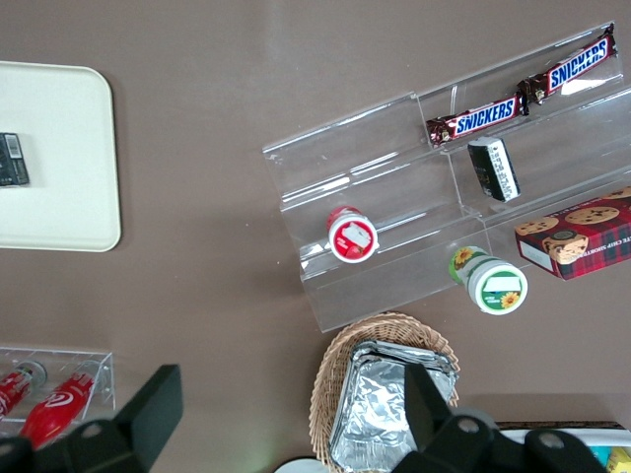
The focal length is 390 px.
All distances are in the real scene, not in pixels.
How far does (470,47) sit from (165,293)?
57.2cm

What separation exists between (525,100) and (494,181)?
0.13m

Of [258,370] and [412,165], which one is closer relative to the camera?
[412,165]

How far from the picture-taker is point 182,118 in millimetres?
547

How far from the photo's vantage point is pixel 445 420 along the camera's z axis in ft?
0.34

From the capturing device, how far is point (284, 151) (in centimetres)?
55.8

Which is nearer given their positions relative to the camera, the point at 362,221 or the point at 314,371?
the point at 362,221

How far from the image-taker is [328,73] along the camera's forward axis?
0.54m

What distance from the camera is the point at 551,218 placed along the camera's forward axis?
43.4cm

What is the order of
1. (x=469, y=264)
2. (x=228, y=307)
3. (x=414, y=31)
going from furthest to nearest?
(x=228, y=307)
(x=414, y=31)
(x=469, y=264)

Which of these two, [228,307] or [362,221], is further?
[228,307]

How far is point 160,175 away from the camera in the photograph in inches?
22.32

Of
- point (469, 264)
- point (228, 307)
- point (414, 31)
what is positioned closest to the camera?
point (469, 264)

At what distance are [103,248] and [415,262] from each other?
45.3cm

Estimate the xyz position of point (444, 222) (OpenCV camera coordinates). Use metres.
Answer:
(0.180, -0.017, 0.575)

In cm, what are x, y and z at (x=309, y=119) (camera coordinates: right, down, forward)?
(-1.8, -16.1, 55.0)

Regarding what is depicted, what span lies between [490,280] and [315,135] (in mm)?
311

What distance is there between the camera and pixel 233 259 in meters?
0.60

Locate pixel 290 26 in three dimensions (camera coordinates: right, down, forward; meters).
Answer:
(-0.042, -0.276, 0.523)

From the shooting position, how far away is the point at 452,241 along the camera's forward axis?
0.48 metres

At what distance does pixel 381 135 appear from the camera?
556mm

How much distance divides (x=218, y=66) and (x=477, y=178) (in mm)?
390

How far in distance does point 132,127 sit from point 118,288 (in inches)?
9.67
